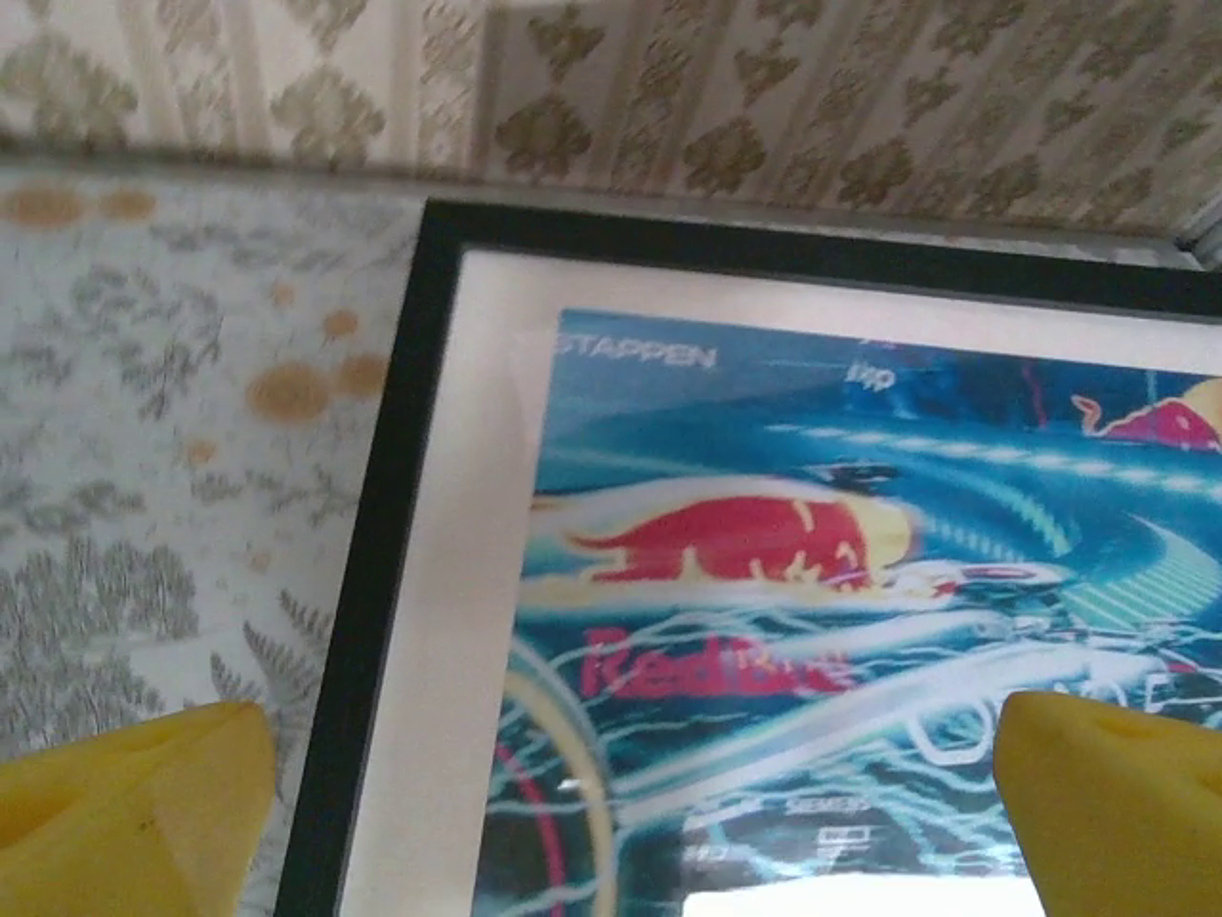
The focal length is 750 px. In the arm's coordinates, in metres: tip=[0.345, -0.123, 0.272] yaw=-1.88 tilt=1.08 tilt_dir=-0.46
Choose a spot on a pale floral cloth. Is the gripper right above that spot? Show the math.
Pale floral cloth: pixel (197, 329)
Going straight down, the gripper lands at: (469, 883)
Error right in the image ≈ -0.168 m
Error up in the image ≈ 0.257 m
Image right, in the arm's axes = (cos(yaw), sin(yaw)) = (cos(-1.88), sin(-1.88)) = (-0.304, -0.953)
Image up, in the arm's axes = (-sin(yaw), cos(yaw)) = (0.953, -0.304)
Move = error right × image right + error up × image up = -0.168 × (-0.304, -0.953) + 0.257 × (0.953, -0.304) = (0.296, 0.082) m
Goal = tip + move = (0.345, -0.123) + (0.296, 0.082) = (0.641, -0.041) m
Length of the move = √(0.296² + 0.082²) = 0.307 m
Lined up (within 0.02 m)? 0.307 ≥ 0.02, so no
